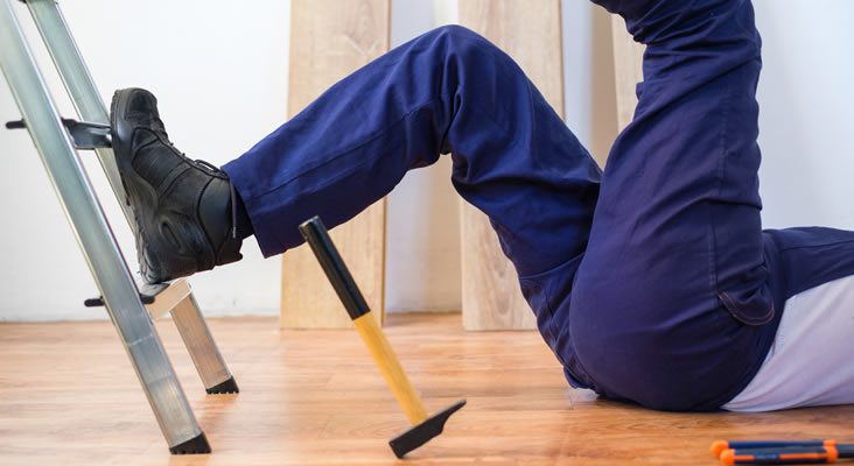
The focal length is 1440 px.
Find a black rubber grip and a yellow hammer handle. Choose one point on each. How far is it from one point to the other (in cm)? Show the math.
Black rubber grip: pixel (334, 267), depth ~ 185.6 cm
Yellow hammer handle: pixel (391, 368), depth ~ 188.0 cm
Gap in the image plane ~ 15.1 cm
Depth gap = 188.0 - 185.6 = 2.4 cm
Total distance = sqrt(gap in the image plane**2 + depth gap**2) = sqrt(15.1**2 + 2.4**2) = 15.3 cm
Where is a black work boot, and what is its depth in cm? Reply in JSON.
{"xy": [170, 196], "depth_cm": 202.5}
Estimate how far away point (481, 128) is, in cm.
210.0
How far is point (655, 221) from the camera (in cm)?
202.2
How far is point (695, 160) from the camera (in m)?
2.01
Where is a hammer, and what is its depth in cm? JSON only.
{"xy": [377, 343], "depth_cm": 187.3}
